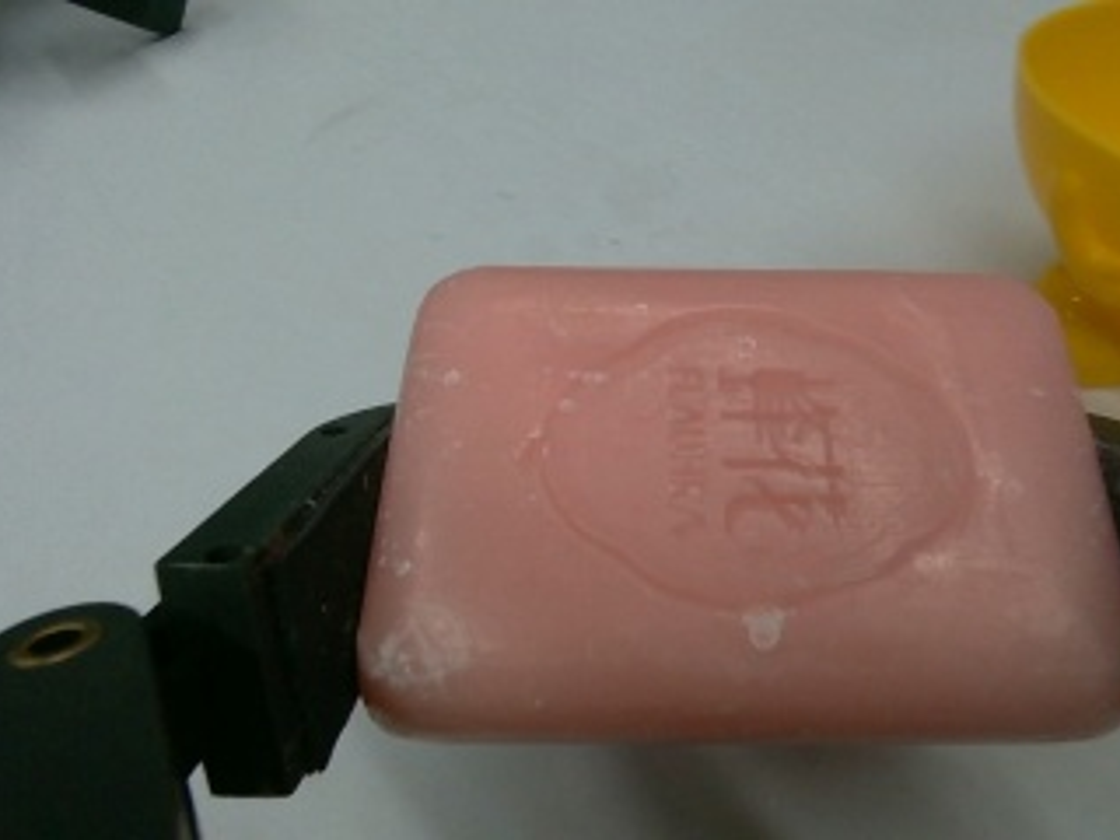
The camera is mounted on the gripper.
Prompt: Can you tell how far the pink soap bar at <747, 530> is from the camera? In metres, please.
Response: It's roughly 0.072 m from the lens.

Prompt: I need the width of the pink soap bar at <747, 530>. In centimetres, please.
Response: Looks like 4.8 cm.

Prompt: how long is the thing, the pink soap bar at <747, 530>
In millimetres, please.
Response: About 72 mm.

